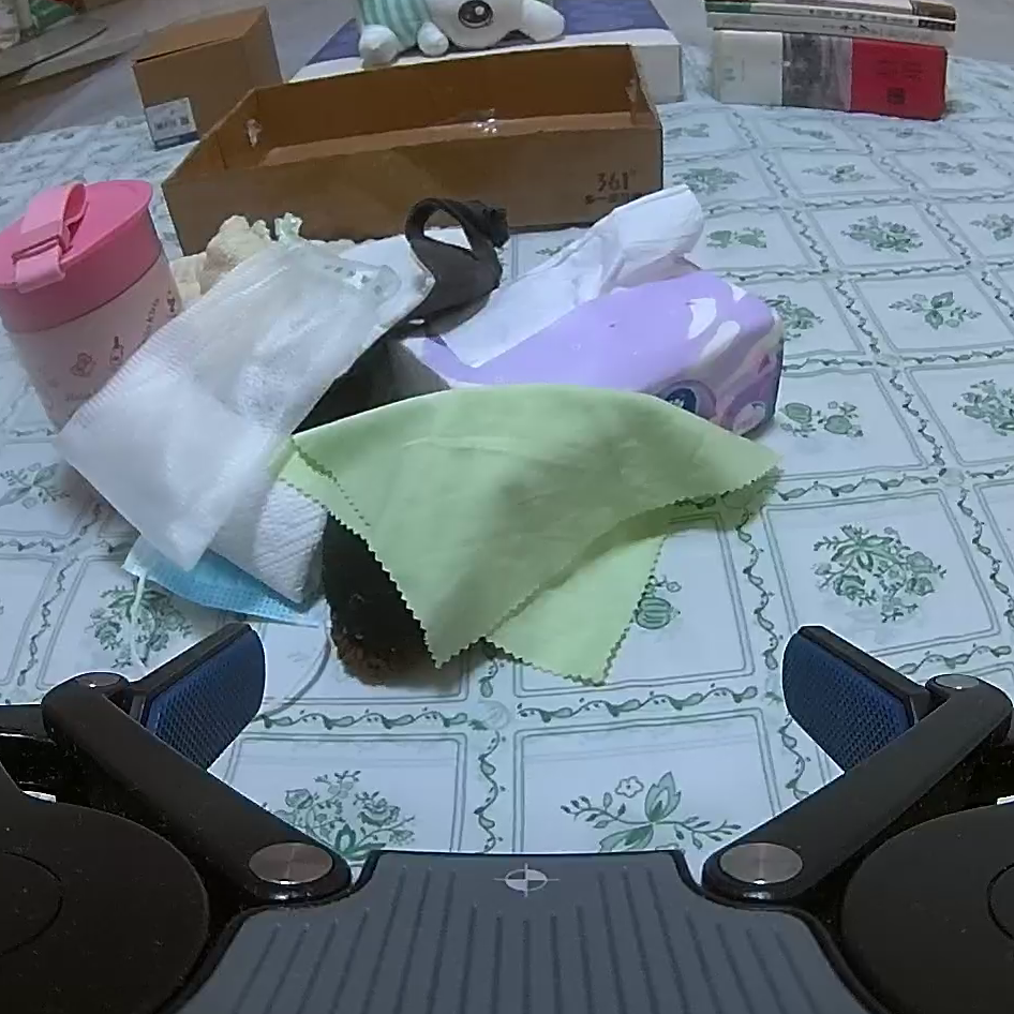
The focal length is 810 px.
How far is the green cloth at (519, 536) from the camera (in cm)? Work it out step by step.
True size ≈ 9.7 cm
Endpoints: (506, 655), (538, 384)
Apparent size = √((538 − 506)² + (655 − 384)²) = 273 px
Distance from the camera = focal length × true size / apparent size = 810 × 9.7 / 273 = 28.8 cm
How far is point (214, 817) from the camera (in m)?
0.063
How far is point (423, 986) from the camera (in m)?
0.044
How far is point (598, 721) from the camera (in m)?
0.259
